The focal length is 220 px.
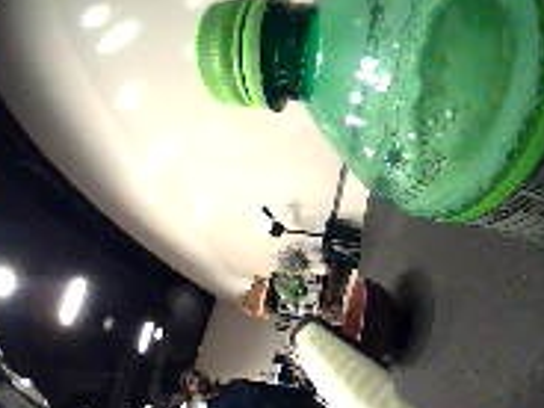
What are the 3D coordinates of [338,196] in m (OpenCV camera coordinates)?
(0.356, -0.043, 1.201)

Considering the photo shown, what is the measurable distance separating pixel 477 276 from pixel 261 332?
6.013 meters

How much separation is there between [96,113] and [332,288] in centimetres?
202.0

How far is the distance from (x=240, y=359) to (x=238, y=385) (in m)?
4.449

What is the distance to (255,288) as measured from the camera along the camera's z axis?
2782 millimetres

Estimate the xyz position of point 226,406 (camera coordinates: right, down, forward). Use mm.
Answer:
(-328, 1321, 1156)

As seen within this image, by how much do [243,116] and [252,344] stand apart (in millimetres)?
5714

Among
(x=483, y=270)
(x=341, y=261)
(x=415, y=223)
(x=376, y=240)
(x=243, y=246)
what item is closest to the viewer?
(x=483, y=270)

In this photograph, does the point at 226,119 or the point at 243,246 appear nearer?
the point at 226,119

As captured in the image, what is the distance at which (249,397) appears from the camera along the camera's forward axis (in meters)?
1.220

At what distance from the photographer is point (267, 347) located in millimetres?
5016

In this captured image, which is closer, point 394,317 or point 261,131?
point 394,317

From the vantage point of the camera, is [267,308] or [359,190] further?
[267,308]

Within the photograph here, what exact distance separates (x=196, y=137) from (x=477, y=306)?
4.158 feet

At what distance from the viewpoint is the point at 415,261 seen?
14.66 inches

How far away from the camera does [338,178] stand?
1.108m

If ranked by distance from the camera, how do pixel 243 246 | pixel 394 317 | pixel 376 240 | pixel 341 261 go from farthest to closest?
pixel 243 246 → pixel 341 261 → pixel 376 240 → pixel 394 317

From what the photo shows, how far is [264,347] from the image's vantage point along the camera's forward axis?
5.030 m

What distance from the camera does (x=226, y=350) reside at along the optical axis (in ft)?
16.961

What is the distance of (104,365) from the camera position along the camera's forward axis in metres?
2.766

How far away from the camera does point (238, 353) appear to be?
5.068 meters

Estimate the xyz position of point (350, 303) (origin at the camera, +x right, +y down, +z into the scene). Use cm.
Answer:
(17.9, 22.7, 48.0)

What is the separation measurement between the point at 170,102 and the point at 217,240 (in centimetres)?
153.3
